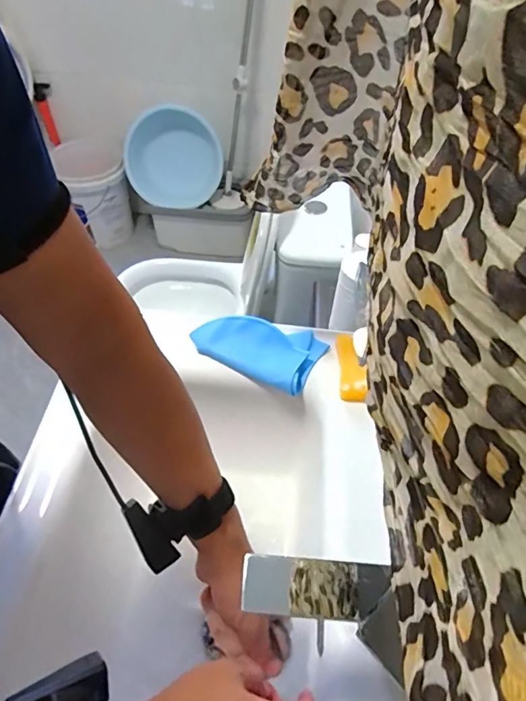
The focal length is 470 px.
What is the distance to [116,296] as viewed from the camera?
1.242 ft

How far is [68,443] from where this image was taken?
58.0cm

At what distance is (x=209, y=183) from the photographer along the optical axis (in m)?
1.897

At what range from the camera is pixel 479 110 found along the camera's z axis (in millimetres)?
184

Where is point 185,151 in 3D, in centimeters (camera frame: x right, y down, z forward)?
(-30.7, -79.3, 185.7)

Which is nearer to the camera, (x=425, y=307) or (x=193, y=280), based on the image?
(x=425, y=307)

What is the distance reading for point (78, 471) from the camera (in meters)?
0.611

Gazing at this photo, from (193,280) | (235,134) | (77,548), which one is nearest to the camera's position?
(77,548)

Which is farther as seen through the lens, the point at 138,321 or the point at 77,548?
the point at 77,548

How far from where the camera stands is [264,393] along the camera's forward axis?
680 mm

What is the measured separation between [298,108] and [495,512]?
42.3 centimetres

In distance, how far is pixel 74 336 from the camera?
1.226ft

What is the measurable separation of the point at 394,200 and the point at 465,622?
22.1cm

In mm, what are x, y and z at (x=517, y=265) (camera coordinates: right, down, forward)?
(82, -28, 151)

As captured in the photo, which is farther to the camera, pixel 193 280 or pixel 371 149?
pixel 193 280

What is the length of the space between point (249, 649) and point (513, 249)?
453 millimetres

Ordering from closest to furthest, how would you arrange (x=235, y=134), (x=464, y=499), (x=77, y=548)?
(x=464, y=499), (x=77, y=548), (x=235, y=134)

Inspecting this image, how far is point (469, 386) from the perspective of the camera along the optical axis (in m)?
0.187

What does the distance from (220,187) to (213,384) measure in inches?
57.81

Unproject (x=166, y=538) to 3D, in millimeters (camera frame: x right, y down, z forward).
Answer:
(-93, 183, 452)

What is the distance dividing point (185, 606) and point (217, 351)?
0.342 m

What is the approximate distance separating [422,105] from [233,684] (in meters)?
0.436

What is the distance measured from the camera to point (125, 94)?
187.3cm
